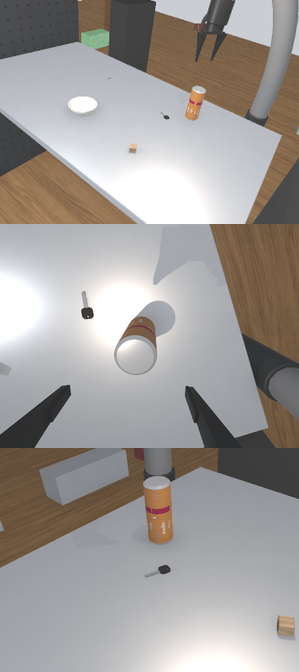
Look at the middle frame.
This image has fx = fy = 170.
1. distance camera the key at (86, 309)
About 32 cm
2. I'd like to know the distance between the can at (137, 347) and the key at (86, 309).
About 17 cm
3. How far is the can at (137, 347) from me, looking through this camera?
About 20 cm
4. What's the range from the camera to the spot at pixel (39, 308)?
About 33 cm
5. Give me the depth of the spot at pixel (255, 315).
About 105 cm
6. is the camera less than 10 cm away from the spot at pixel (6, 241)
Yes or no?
No
